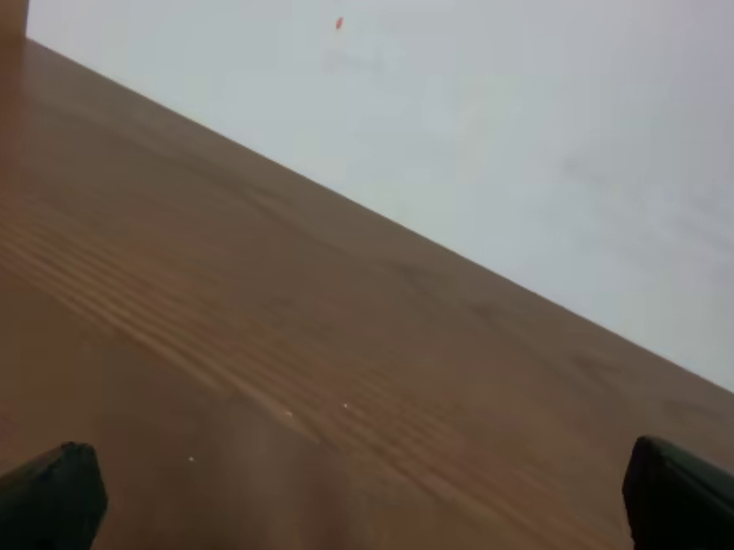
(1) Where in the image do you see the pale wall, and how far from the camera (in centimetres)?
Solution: [570, 119], 54.0 centimetres
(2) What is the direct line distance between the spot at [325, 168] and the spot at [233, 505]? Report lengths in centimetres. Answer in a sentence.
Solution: I'd say 42.6 centimetres.
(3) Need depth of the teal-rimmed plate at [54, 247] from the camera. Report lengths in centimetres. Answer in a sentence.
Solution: This image doesn't seem to have a teal-rimmed plate in it.
